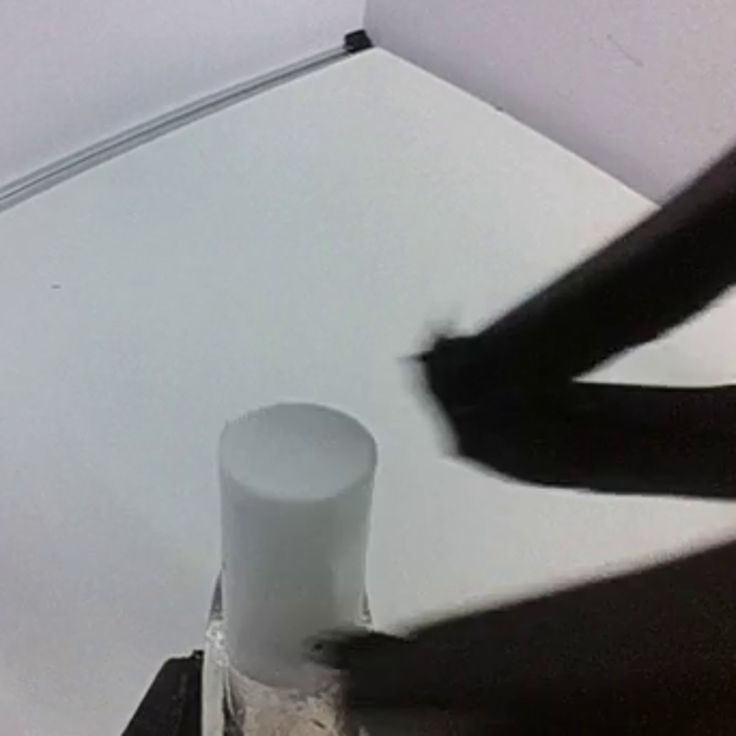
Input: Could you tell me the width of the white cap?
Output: Roughly 14 mm.
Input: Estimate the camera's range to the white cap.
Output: It's roughly 67 mm from the lens.
